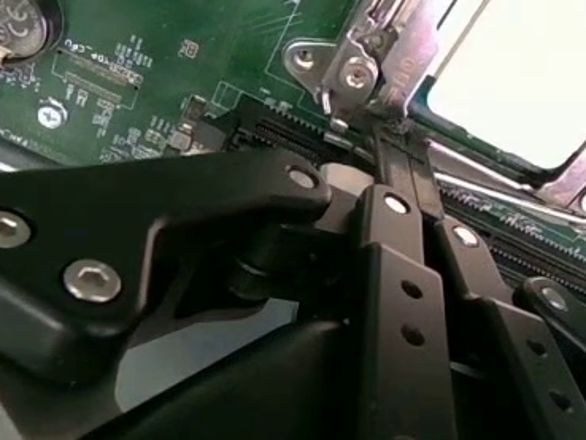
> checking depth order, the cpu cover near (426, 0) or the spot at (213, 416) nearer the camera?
the spot at (213, 416)
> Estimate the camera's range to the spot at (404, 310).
86 mm
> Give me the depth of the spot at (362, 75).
144 mm
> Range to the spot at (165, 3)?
147 mm
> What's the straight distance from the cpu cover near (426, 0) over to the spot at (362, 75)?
23 mm
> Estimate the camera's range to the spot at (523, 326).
95 mm
